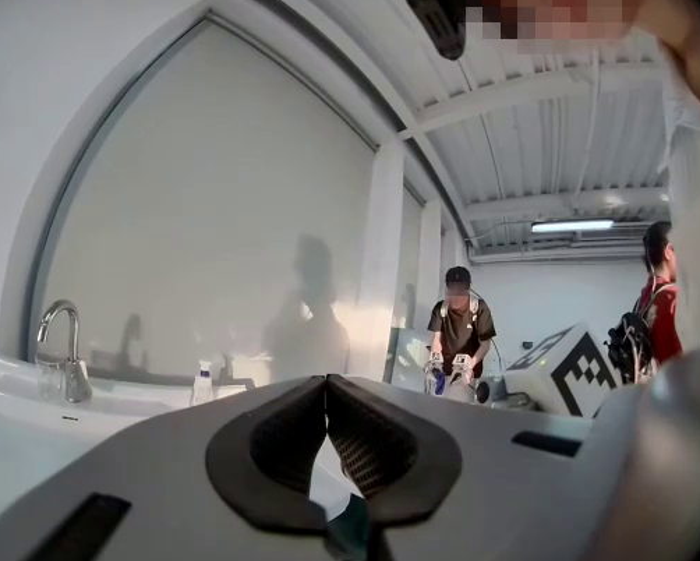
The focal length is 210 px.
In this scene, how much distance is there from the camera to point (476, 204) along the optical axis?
8.886 ft

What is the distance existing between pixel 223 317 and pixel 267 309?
0.637 ft

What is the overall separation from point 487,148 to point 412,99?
950 millimetres

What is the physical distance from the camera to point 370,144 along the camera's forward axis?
61.16 inches

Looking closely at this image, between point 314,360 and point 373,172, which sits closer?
point 314,360

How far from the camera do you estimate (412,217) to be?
2137mm

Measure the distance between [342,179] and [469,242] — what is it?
10.713ft

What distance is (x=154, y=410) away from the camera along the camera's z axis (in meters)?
0.35

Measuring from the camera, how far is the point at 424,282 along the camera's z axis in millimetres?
2158

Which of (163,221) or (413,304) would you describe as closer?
(163,221)

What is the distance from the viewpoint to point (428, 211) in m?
2.32

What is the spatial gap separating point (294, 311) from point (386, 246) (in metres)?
0.78

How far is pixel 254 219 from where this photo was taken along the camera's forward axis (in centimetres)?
81.6

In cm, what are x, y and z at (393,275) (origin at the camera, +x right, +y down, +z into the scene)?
(30.7, -3.4, 146.2)

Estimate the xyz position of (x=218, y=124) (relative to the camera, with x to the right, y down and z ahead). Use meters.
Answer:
(-0.535, -0.660, 0.655)

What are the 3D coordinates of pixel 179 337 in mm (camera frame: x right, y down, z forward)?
(-583, 200, 575)

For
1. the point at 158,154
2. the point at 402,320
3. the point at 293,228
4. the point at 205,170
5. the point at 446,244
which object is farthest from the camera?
the point at 446,244

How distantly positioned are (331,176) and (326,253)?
0.48 m

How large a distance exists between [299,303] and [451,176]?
2275 millimetres

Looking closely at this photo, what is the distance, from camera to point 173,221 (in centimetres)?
56.3

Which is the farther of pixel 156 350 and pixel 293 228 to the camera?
pixel 293 228

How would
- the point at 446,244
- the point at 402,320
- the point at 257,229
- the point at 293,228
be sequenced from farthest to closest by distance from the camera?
1. the point at 446,244
2. the point at 402,320
3. the point at 293,228
4. the point at 257,229

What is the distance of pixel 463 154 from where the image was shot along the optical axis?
1.90 metres
